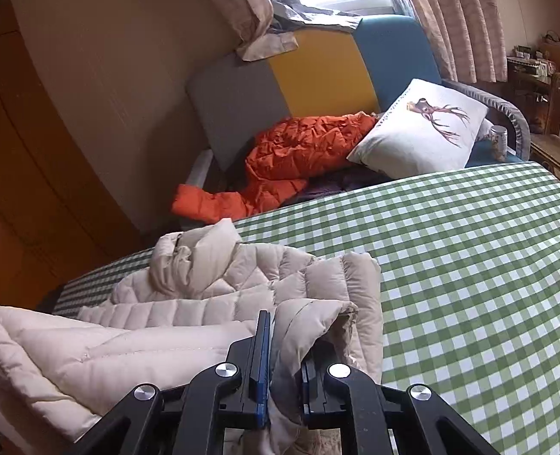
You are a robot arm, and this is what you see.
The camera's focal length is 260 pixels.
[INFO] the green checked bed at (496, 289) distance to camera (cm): 22
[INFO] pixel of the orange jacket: (303, 149)
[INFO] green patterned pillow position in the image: no green patterned pillow visible
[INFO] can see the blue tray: no
